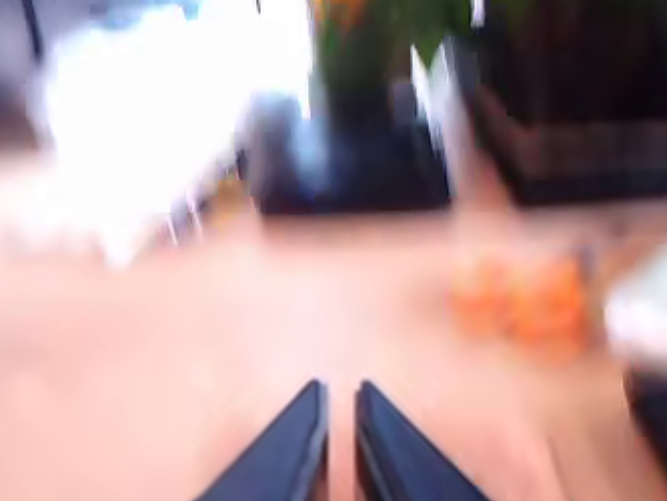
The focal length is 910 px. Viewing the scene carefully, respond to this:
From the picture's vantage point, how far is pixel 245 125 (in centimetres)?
48.4

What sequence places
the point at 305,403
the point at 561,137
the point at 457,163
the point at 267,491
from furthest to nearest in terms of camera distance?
1. the point at 457,163
2. the point at 561,137
3. the point at 305,403
4. the point at 267,491

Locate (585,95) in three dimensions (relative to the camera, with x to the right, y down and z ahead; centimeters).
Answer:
(12.5, -7.7, 45.1)

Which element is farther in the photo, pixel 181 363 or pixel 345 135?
pixel 345 135

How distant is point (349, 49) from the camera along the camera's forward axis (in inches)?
19.17

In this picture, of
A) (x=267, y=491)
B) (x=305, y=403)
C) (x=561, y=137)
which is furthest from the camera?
(x=561, y=137)

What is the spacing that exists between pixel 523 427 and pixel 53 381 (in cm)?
17.3

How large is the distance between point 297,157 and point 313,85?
0.081 m

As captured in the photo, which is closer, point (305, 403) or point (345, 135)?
point (305, 403)

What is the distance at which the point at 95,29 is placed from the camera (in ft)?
1.600

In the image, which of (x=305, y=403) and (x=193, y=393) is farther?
(x=193, y=393)

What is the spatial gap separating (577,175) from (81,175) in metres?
0.236

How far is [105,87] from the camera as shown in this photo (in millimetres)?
464

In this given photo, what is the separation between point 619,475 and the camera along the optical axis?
284 mm

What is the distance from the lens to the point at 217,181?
1.531ft

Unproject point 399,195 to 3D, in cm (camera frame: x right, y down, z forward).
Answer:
(3.1, -2.6, 42.3)

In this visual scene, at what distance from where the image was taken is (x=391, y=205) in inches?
16.80

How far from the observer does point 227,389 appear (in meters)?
0.335

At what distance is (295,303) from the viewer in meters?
0.378

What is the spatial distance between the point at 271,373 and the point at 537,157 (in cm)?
15.9

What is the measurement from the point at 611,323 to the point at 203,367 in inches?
5.99

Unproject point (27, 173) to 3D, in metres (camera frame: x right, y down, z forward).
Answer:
(-0.167, -0.042, 0.496)

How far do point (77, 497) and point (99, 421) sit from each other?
0.115ft
